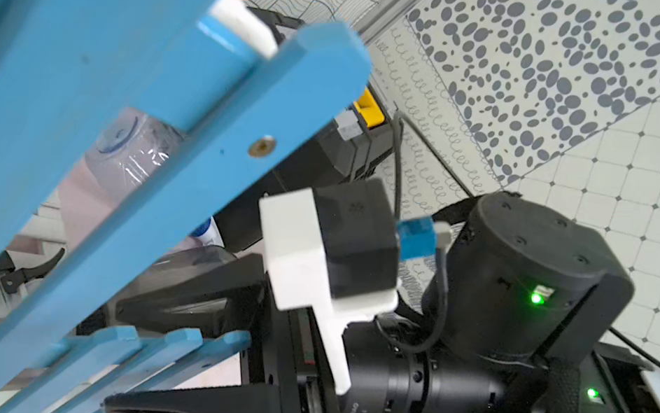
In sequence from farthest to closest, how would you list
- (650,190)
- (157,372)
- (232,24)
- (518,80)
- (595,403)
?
(518,80)
(650,190)
(595,403)
(157,372)
(232,24)

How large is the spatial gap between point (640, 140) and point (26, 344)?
795 mm

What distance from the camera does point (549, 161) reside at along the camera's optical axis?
78.5 cm

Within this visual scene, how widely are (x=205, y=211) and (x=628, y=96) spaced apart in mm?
775

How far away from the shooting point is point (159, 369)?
0.213 metres

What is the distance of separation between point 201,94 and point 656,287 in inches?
31.07

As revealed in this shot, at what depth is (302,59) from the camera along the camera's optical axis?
0.086 m

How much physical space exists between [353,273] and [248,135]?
79mm

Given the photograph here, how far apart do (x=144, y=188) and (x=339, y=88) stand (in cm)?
4.6

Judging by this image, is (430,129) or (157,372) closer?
(157,372)

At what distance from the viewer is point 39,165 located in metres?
0.080

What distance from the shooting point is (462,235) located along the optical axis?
0.236m

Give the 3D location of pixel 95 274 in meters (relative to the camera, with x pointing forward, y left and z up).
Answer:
(0.118, 0.064, -0.017)

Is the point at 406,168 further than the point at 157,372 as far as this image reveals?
Yes

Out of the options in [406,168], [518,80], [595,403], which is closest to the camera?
[595,403]

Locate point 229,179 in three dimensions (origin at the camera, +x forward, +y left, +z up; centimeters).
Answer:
(10.4, 2.3, 0.5)

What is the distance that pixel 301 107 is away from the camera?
95 mm

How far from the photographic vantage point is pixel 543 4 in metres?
0.804

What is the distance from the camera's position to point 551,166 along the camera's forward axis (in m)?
0.783

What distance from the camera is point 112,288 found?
0.127 meters

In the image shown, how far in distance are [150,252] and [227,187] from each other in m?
0.030

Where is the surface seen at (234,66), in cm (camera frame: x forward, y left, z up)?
(8.7, 1.8, 2.3)

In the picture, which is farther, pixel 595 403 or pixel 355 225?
pixel 595 403
